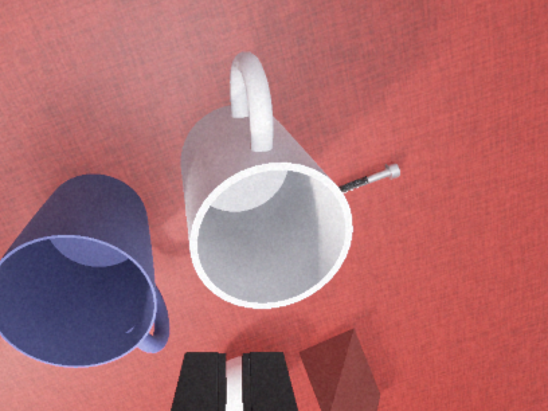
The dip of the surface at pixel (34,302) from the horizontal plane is 86°.
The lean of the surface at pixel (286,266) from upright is 0°.
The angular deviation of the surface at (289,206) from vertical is 0°.
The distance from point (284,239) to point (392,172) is 99 millimetres.
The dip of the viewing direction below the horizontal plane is 62°.
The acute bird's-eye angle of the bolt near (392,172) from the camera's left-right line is 17°.
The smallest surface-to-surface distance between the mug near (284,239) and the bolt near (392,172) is 34 millimetres.
